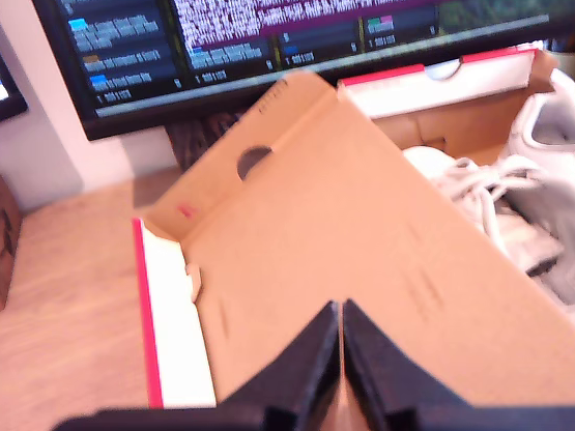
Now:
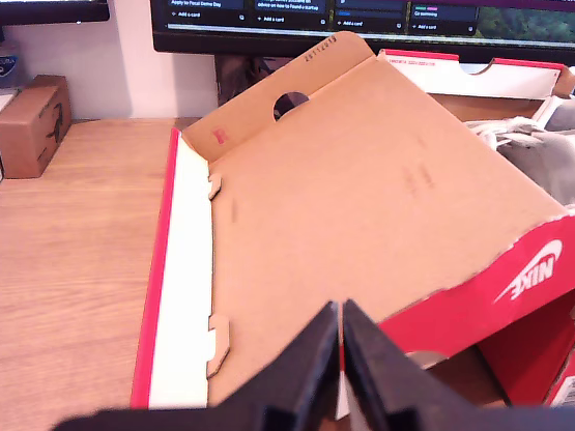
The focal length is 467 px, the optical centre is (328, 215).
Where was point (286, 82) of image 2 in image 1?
[244, 139]
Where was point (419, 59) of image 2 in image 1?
[382, 81]
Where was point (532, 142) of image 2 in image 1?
[529, 185]
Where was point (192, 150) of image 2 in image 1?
[159, 237]
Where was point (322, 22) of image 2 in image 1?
[268, 63]
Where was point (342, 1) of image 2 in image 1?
[285, 36]
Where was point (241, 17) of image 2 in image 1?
[177, 81]
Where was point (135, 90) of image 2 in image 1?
[80, 163]
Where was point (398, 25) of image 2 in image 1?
[352, 45]
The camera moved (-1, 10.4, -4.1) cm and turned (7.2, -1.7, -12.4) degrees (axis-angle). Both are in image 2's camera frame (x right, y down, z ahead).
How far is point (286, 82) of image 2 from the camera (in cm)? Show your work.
Same point in image 1: (244, 139)
Lens distortion: small
With the camera's turn undone = (244, 139) rotated by (-7.2, 1.7, 12.4) degrees = (271, 184)
Disparity in y = 184 - 82 = 102 px
Pixels from centre = 184 - 215 = -31 px
Depth = (focal length * move down - pixels from centre * move ahead) / disparity = (467 * 10.4 - (-31) * (-4.1)) / 102 = (4856.8 - 127.1) / 102 = 4729.7 / 102 = 46.4 cm
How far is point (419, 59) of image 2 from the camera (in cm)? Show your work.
Same point in image 1: (382, 81)
Lens distortion: small
With the camera's turn undone = (382, 81) rotated by (-7.2, 1.7, 12.4) degrees = (415, 157)
Disparity in y = 157 - 59 = 98 px
Pixels from centre = 157 - 215 = -58 px
Depth = (focal length * move down - pixels from centre * move ahead) / disparity = (467 * 10.4 - (-58) * (-4.1)) / 98 = (4856.8 - 237.8) / 98 = 4619 / 98 = 47.1 cm
